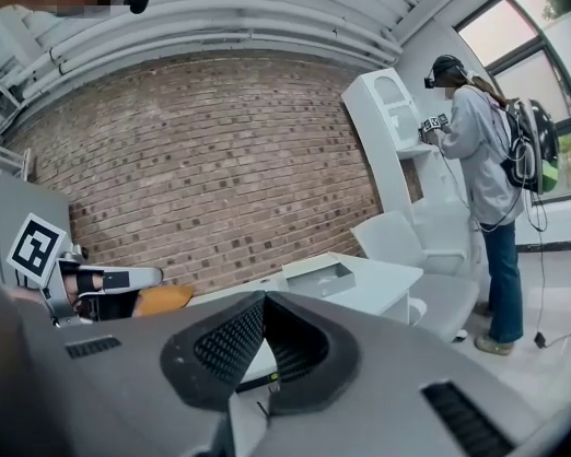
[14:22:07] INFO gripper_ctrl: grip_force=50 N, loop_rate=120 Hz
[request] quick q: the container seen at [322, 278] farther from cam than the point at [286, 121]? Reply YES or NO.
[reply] NO
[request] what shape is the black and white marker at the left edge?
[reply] Square
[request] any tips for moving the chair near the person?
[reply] Keep clear of the trailing cables
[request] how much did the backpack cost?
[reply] Can't tell from the photo
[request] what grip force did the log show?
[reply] The log shows a grip force of 50 N.
